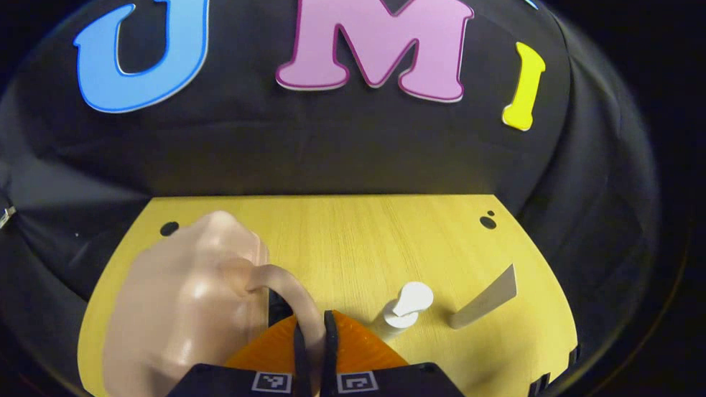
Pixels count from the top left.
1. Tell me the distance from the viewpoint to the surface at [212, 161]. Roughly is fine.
0.42 metres
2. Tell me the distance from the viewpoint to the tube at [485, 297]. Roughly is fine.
0.28 metres
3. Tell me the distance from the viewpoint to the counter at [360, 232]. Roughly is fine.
0.51 metres
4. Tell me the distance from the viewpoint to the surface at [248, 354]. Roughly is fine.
0.07 metres
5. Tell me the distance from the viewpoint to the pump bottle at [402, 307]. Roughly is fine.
0.19 metres
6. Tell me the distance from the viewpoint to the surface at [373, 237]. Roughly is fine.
0.50 metres
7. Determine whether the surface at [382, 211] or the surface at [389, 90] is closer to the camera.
the surface at [389, 90]
